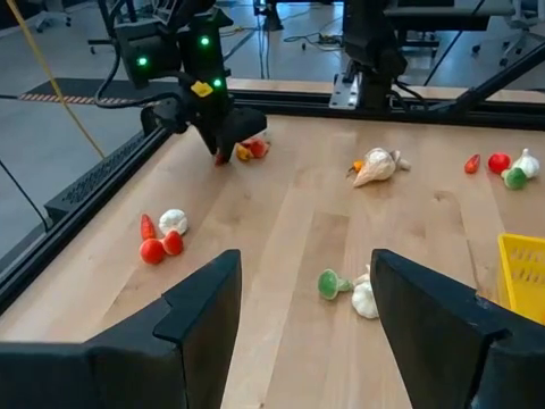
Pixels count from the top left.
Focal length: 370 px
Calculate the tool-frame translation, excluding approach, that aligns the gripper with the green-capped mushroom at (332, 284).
1.9 in right and 5.7 in down
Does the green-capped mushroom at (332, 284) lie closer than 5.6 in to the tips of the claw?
no
